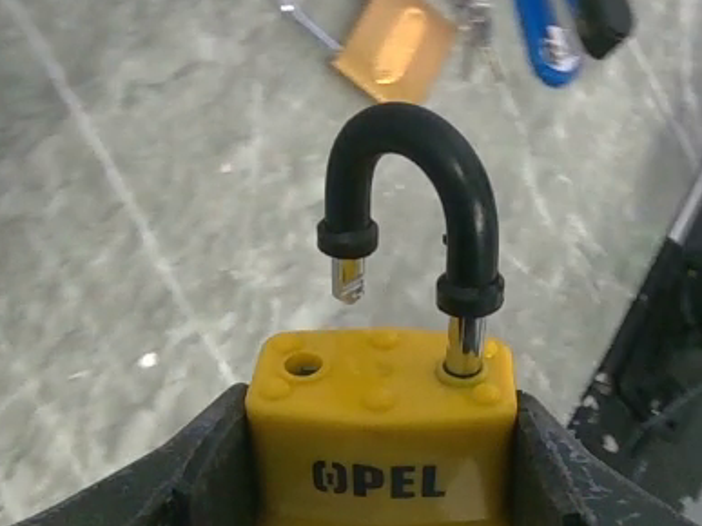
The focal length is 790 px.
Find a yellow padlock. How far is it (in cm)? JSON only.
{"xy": [380, 407], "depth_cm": 12.3}
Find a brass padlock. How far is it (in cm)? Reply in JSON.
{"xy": [396, 49], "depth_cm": 41.2}
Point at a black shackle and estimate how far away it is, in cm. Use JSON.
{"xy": [396, 127], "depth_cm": 11.4}
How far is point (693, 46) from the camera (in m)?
0.57
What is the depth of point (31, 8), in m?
0.33
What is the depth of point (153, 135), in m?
0.36
